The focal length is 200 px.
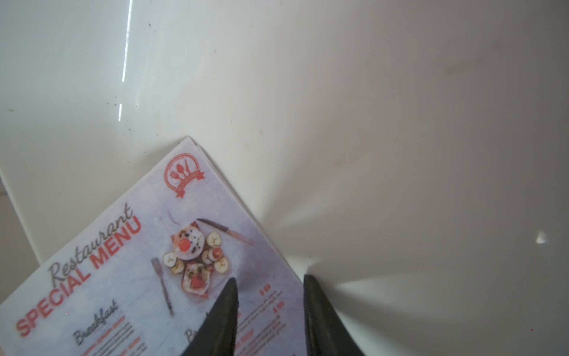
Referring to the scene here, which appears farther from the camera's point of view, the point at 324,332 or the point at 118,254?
the point at 118,254

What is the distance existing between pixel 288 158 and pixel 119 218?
102 millimetres

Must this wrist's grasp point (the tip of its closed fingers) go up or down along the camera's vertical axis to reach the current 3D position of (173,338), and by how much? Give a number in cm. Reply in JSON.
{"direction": "down", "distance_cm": 2.5}

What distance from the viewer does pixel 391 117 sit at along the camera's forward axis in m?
0.057

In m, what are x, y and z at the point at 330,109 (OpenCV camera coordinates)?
(0.019, -0.021, 0.067)

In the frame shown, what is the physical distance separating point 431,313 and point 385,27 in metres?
0.084

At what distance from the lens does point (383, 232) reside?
0.068 m

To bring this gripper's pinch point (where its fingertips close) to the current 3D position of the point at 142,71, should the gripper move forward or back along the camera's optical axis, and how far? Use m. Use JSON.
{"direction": "forward", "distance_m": 0.024}

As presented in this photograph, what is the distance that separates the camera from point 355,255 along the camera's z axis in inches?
3.02

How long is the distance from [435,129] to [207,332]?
0.287 feet

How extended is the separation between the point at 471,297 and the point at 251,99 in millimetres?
96

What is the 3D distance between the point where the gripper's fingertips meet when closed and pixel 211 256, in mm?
35

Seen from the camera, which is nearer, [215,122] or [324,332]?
[324,332]

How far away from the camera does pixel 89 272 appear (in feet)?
0.351

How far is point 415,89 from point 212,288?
0.112 metres

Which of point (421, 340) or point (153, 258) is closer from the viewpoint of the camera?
point (421, 340)

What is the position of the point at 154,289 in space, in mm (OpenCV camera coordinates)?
(-62, 55, 104)

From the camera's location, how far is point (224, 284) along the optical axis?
0.326 ft

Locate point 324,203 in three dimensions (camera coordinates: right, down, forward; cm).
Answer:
(2.0, 1.0, 7.8)

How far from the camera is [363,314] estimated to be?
8.1cm

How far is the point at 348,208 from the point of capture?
7.3cm

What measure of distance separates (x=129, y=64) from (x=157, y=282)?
0.119m

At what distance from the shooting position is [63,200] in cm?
12.1

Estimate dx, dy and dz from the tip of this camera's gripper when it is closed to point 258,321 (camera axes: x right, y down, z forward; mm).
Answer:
(-8, 13, -2)

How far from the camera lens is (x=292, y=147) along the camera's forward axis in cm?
8.0
